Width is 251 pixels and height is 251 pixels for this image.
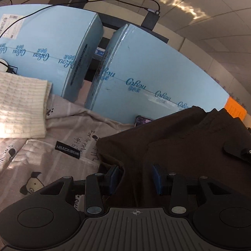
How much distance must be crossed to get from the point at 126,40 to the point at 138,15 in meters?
4.11

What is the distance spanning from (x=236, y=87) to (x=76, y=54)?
5.77 meters

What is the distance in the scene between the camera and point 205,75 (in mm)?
394

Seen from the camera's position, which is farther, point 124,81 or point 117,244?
point 124,81

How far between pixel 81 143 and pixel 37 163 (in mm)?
105

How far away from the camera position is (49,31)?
0.27 m

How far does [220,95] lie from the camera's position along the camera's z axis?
0.45 meters

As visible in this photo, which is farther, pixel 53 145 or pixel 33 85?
pixel 33 85

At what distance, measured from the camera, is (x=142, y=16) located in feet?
10.47

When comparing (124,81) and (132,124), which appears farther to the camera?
(132,124)

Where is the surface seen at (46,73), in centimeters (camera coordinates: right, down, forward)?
(-20.3, -13.4, 31.2)

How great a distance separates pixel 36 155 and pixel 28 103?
0.430 feet

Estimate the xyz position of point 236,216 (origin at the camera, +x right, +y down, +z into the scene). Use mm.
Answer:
(50, 41, 41)

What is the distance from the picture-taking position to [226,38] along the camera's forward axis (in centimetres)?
214.1

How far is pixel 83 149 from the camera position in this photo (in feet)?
0.82

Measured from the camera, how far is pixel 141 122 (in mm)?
392

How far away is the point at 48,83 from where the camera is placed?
0.31 m

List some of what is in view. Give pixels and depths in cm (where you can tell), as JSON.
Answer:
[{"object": "cartoon-print sheet", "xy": [30, 154], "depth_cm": 17.5}, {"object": "folded cream knit", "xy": [11, 108]}]
